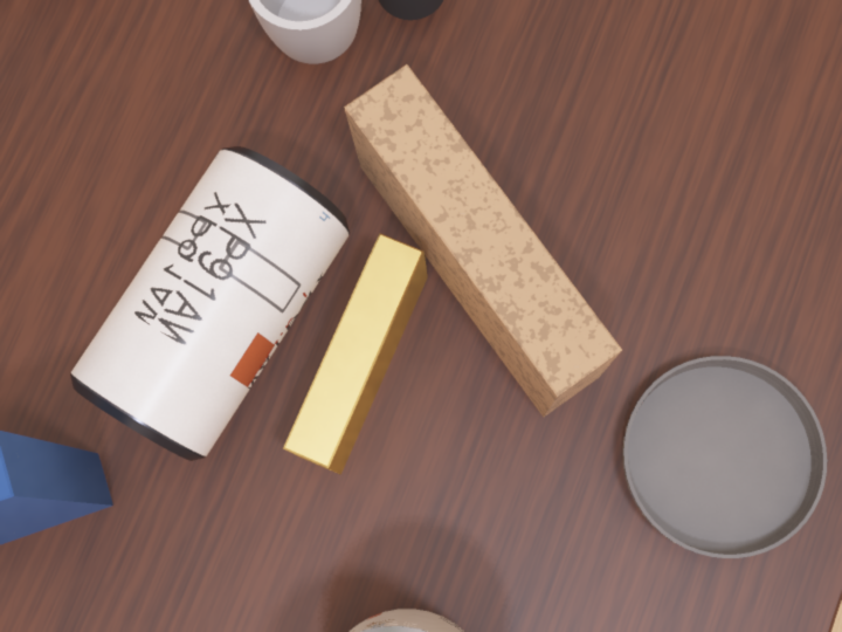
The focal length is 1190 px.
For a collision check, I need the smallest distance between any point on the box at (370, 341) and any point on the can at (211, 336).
approx. 15 mm
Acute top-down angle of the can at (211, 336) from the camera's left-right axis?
approx. 58 deg
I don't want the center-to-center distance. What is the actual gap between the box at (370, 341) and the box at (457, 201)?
approx. 5 mm
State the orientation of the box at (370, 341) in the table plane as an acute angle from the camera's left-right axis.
approx. 67 deg
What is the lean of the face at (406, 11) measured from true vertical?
approx. 3 deg
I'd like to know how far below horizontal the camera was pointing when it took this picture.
approx. 79 deg
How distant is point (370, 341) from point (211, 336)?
approx. 64 mm
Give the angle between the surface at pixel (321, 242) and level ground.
approx. 62 deg
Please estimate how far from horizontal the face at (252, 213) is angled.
approx. 4 deg
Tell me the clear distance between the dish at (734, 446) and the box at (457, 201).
approx. 19 mm
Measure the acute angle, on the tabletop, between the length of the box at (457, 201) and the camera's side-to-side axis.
approx. 55 deg
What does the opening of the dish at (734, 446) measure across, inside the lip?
approx. 83 mm
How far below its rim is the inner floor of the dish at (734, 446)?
approx. 14 mm
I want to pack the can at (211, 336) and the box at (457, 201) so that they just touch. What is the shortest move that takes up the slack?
approx. 22 mm
